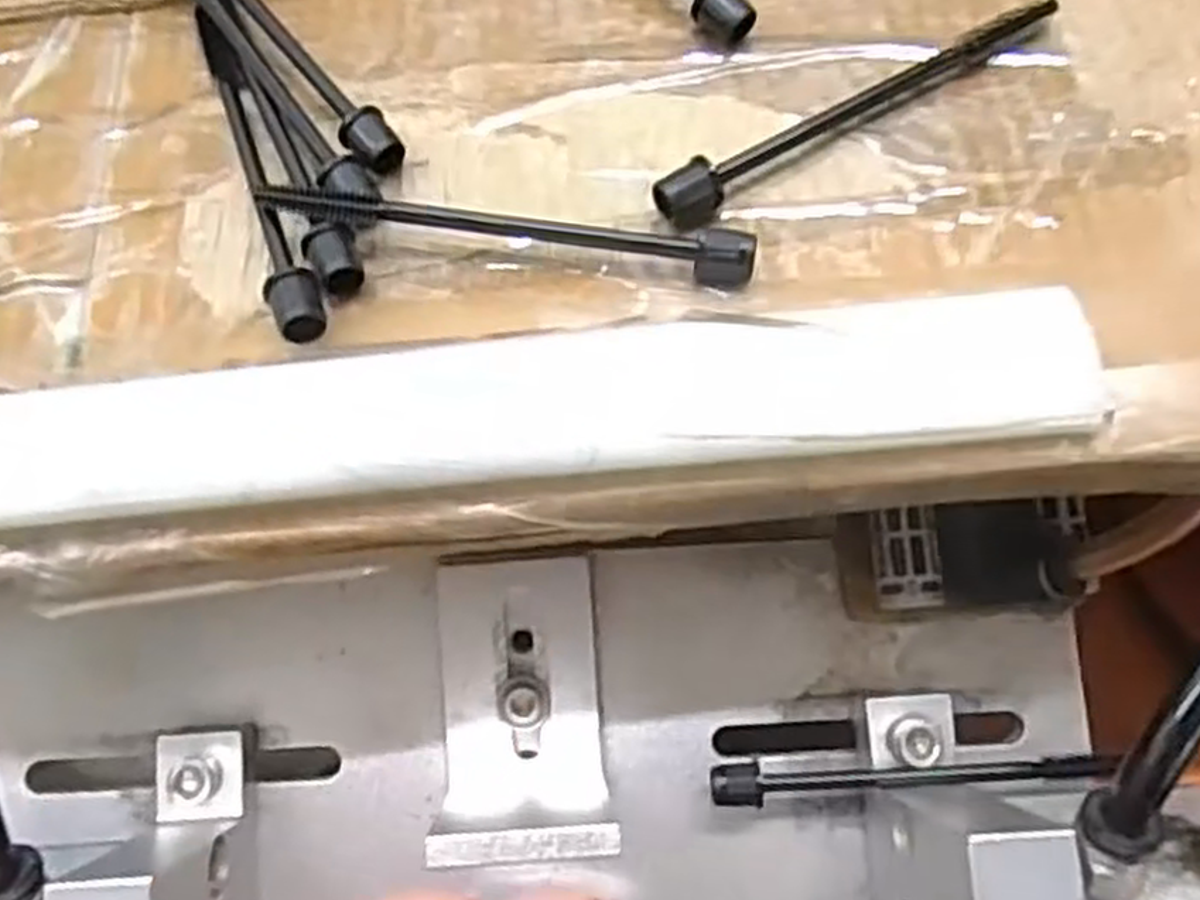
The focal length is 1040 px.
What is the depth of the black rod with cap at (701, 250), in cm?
20.9
